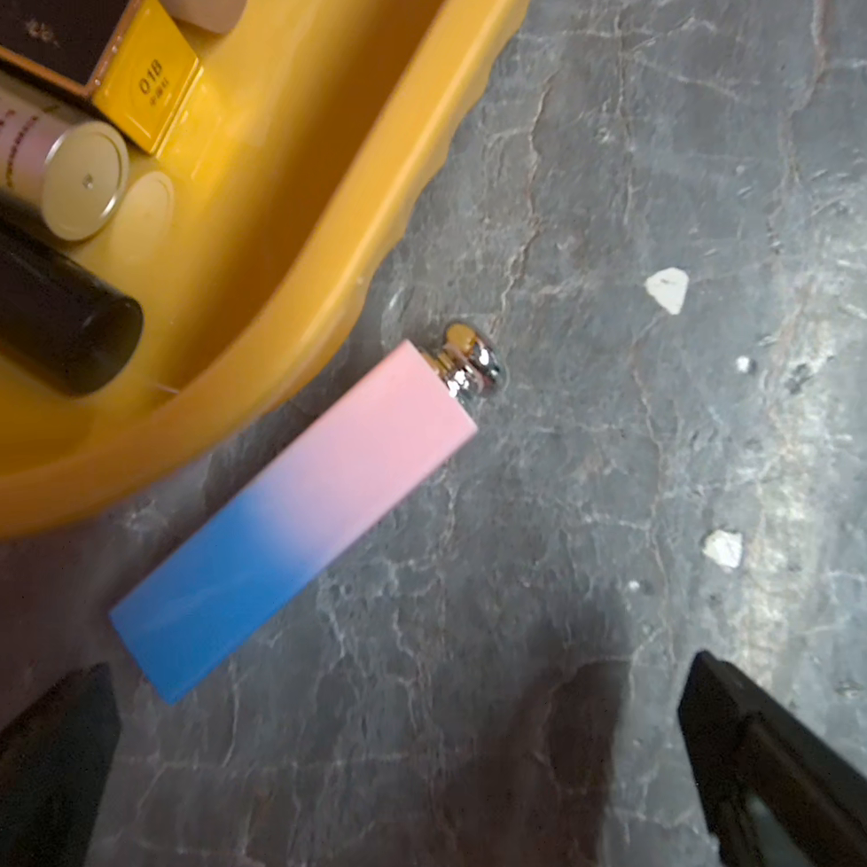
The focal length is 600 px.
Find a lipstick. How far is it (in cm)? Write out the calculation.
Position in the image: (293, 516)
Endpoints: (137, 662), (488, 343)
Apparent size = √((488 - 137)² + (662 - 343)²) = 474 px
Real size ≈ 8.0 cm
Distance from the camera = focal length × real size / apparent size = 600 × 8.0 / 474 = 10.1 cm
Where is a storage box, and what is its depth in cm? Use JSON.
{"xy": [430, 107], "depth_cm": 6.0}
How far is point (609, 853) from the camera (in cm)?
11.1
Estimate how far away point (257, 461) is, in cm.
12.4
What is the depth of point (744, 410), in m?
0.119
